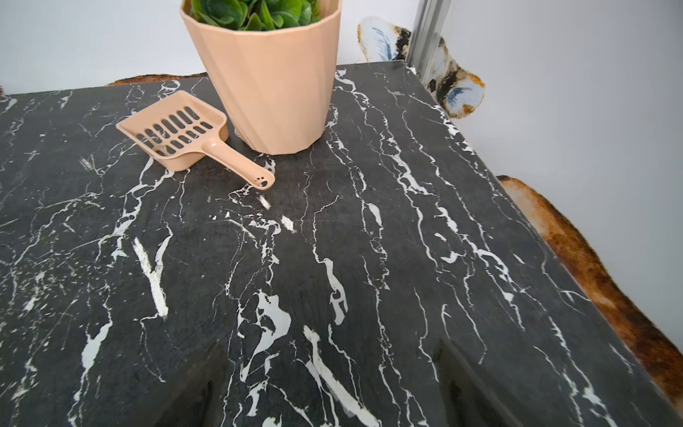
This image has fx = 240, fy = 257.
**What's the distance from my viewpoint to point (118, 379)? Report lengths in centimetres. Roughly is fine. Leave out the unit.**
16

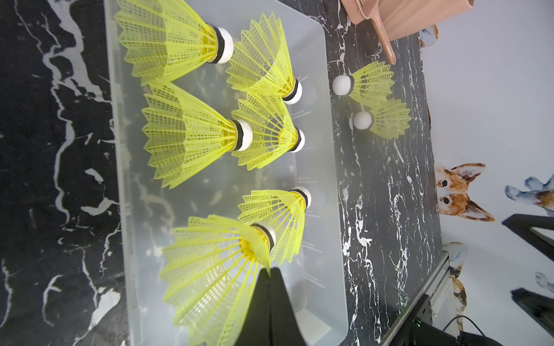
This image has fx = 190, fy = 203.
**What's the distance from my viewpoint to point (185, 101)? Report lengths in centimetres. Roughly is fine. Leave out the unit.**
11

